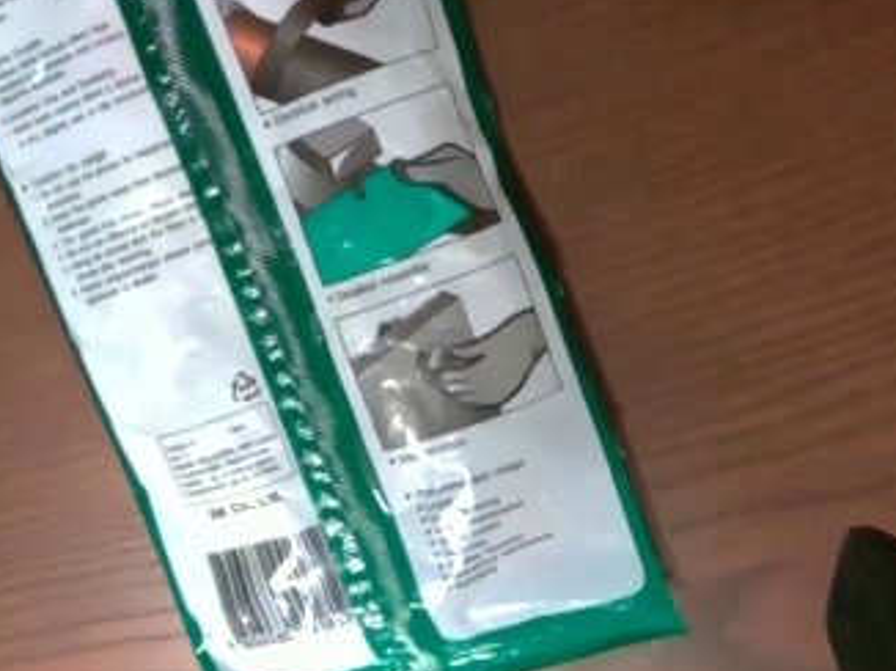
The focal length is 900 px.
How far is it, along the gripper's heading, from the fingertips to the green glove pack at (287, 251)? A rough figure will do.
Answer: 0.15m
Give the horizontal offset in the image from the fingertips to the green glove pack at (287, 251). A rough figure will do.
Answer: left: 0.02m
